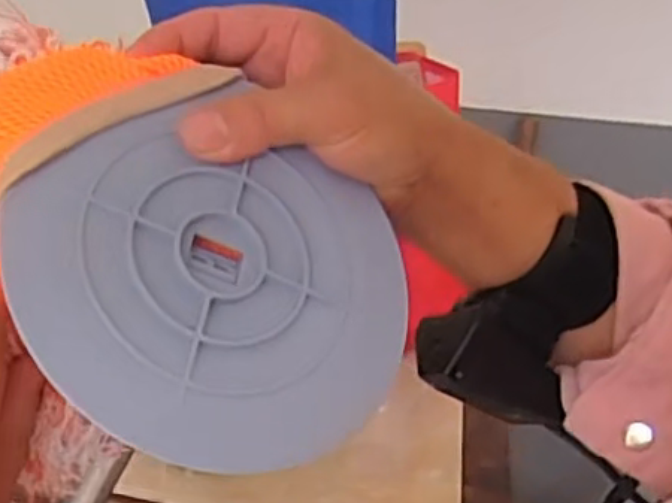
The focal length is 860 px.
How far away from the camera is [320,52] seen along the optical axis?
328 mm

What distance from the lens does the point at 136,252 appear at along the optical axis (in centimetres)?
28.0

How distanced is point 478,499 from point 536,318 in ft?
1.47

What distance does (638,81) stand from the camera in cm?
142.4

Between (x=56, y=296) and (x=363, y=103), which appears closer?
(x=56, y=296)

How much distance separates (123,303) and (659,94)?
130.3cm

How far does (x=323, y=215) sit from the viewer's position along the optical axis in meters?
0.32

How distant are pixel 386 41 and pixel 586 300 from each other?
0.52 m

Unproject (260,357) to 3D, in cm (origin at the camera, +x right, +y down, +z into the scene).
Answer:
(-2.6, 3.5, 28.4)

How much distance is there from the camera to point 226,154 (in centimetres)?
30.5

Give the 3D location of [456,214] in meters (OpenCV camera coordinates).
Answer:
(0.046, -0.015, 0.355)

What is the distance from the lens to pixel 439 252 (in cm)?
36.4

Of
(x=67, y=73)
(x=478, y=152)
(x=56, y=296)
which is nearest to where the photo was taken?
(x=56, y=296)

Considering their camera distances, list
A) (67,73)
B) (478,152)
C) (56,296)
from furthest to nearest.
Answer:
(478,152), (67,73), (56,296)

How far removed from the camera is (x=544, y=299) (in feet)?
1.21

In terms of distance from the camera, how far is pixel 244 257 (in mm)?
302

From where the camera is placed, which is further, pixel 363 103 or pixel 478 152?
pixel 478 152

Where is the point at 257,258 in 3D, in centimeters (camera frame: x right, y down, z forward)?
(-2.8, 0.3, 30.1)

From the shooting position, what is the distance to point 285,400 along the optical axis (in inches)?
11.03

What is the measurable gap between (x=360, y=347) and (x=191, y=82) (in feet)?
0.37
